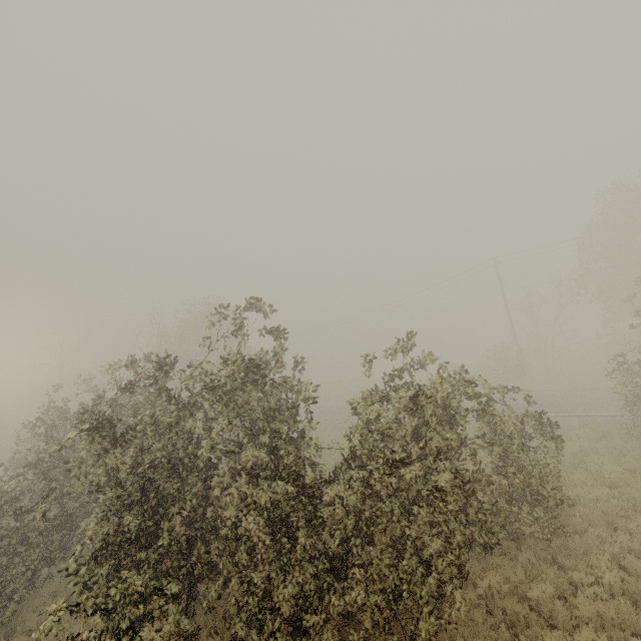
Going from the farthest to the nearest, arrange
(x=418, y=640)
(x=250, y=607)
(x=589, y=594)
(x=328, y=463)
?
1. (x=328, y=463)
2. (x=589, y=594)
3. (x=250, y=607)
4. (x=418, y=640)

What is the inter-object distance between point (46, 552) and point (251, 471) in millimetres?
8486

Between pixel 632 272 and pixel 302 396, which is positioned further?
pixel 632 272

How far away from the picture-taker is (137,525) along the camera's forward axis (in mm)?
6566

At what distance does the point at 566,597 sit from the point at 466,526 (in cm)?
262

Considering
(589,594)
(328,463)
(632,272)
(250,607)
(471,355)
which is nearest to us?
(250,607)

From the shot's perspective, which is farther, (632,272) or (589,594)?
(632,272)

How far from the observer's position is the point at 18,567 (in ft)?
30.0

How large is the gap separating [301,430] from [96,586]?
5.26 m

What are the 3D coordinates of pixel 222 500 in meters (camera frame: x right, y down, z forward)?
(-2.43, 4.48, 7.99)

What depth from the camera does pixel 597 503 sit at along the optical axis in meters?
9.09

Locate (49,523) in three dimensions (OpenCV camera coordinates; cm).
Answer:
(-786, 588, 930)

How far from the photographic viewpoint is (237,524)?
6750 millimetres

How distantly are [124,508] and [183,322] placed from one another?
1049 inches

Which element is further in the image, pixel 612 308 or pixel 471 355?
pixel 471 355

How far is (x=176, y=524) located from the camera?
273 inches

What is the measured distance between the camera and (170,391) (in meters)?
7.91

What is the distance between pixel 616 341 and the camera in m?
27.1

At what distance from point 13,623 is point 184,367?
64.8ft

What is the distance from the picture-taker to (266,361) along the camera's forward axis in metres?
8.29

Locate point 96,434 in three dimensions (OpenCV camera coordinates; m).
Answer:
(-4.96, 2.52, 7.11)

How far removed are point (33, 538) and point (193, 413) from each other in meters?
6.50
